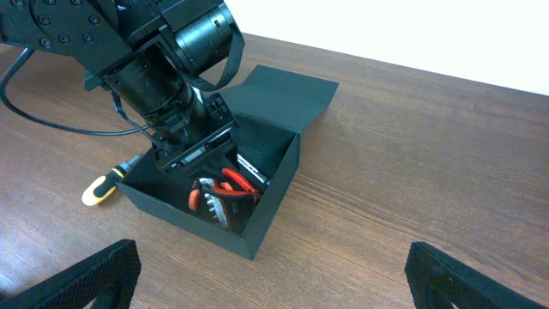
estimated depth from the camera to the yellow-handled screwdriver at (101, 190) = 43.8cm
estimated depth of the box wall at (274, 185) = 38.9cm
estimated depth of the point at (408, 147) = 49.7cm
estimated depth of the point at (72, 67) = 71.1cm
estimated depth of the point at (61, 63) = 72.5cm
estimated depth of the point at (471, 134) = 50.9cm
